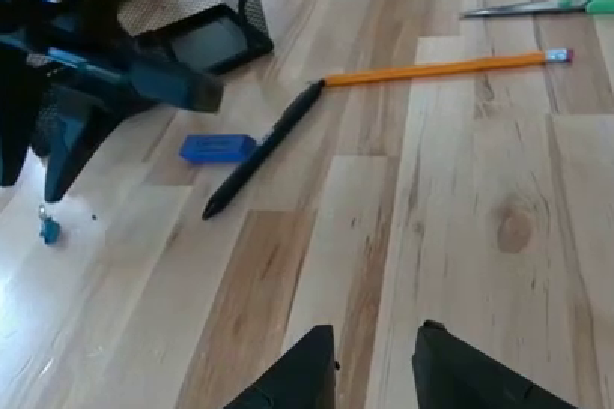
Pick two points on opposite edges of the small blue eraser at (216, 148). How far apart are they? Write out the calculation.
True size ≈ 5.0 cm
Edge pixels: (181, 148), (253, 148)
Size in the image = 253 − 181 = 72 px
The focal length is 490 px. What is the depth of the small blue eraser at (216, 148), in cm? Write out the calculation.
Depth = focal length × true size ÷ size in the image = 490 × 5.0 ÷ 72 = 34.0 cm
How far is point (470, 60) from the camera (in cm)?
34.6
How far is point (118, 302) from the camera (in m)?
0.261
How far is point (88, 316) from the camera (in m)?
0.259
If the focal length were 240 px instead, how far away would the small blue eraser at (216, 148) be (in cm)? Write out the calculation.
Depth = focal length × true size ÷ size in the image = 240 × 5.0 ÷ 72 = 16.7 cm
